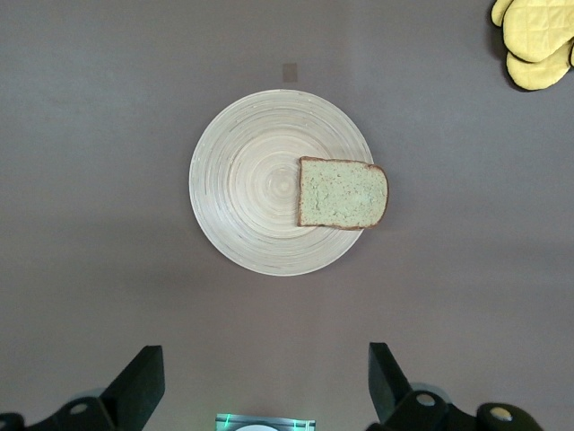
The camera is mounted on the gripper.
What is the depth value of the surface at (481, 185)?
About 0.60m.
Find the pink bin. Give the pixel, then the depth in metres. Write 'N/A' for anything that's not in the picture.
N/A
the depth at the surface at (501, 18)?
0.54m, roughly.
